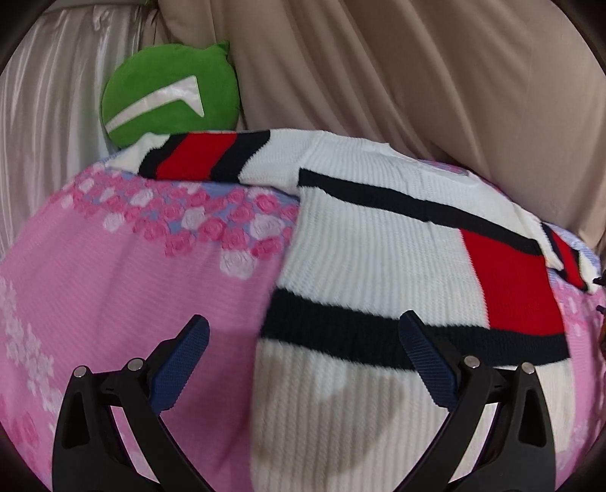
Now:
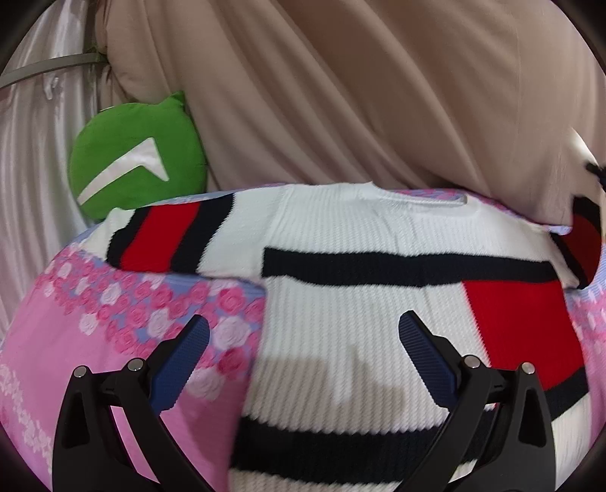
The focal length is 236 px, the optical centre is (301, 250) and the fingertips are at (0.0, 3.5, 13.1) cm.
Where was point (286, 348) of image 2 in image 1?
[316, 240]
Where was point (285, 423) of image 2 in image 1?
[317, 295]
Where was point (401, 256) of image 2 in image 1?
[411, 197]
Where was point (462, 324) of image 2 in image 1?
[459, 256]
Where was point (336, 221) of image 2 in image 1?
[359, 162]
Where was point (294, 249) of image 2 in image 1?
[325, 173]
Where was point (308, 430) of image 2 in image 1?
[337, 303]
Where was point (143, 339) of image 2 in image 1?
[176, 230]
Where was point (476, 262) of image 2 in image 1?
[471, 218]
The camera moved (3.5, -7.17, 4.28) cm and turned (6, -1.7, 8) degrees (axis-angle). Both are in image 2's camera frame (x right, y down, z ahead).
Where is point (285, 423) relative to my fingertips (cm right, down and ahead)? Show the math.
In image 1: (317, 295)
Lens distortion: too large to triangulate
Depth by eye ~ 14.1 cm
Right of the camera ~ -1.2 cm
Down from the camera ~ 12.9 cm
From the fingertips = (right, down, depth) - fingertips = (-1.2, 12.9, 14.1) - (0.0, 3.5, 13.1) = (-1.2, 9.4, 1.0) cm
Between the fingers? no
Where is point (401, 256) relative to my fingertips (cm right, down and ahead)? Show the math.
In image 1: (411, 197)
Lens distortion: too large to triangulate
Depth by eye ~ 25.9 cm
Right of the camera ~ 11.7 cm
Down from the camera ~ 0.7 cm
From the fingertips = (right, down, depth) - fingertips = (11.7, 0.7, 25.9) - (0.0, 3.5, 13.1) = (11.7, -2.8, 12.8) cm
Between the fingers? no
